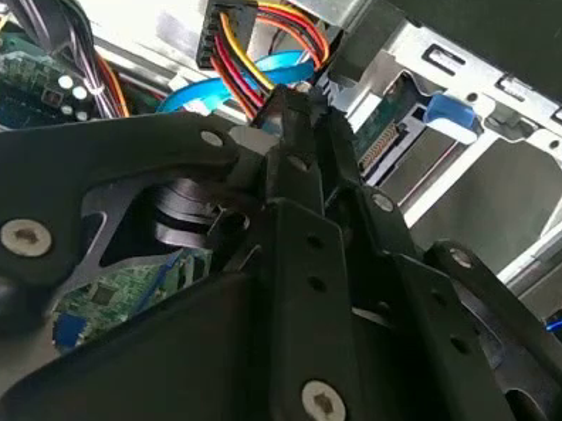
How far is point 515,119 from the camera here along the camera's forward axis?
18.6 centimetres

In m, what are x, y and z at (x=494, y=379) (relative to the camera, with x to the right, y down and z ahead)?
(0.031, 0.024, 0.085)

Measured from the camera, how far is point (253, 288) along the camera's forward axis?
0.086 meters

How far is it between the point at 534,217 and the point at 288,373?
0.596ft

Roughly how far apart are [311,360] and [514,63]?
111 mm

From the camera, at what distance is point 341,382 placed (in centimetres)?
7.0

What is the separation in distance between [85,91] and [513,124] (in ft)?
0.761

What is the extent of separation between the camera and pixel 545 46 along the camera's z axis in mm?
144

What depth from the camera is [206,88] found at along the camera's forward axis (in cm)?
20.1

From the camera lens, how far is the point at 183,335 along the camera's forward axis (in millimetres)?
74

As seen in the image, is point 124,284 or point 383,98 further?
point 124,284

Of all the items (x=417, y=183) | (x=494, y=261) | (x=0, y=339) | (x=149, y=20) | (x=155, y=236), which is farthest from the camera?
(x=149, y=20)

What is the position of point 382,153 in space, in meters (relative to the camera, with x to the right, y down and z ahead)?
(0.035, -0.020, 0.193)

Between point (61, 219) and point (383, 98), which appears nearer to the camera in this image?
point (61, 219)

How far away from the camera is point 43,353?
6.9 cm

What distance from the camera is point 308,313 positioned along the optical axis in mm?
77

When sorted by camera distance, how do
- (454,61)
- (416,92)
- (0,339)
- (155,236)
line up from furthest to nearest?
(416,92) → (454,61) → (155,236) → (0,339)

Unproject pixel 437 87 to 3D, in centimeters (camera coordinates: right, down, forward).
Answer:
(4.8, -3.8, 17.0)

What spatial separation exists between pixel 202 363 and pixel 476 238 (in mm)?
214

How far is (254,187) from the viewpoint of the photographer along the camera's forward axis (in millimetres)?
115

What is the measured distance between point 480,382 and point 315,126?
0.086 metres

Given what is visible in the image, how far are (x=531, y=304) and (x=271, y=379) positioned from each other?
0.575 ft

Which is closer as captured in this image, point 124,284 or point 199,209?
point 199,209
